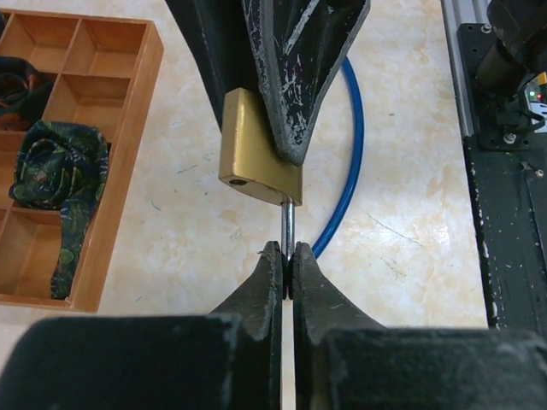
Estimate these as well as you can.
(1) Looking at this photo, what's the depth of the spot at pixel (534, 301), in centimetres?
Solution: about 37.1cm
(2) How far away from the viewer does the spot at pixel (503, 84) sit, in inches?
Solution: about 16.8in
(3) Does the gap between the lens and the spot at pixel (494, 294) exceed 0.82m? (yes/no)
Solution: no
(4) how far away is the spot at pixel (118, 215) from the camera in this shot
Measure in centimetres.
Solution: about 41.0cm
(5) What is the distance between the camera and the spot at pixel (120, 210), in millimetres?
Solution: about 412mm
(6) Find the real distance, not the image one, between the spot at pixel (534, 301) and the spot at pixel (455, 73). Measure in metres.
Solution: about 0.299m
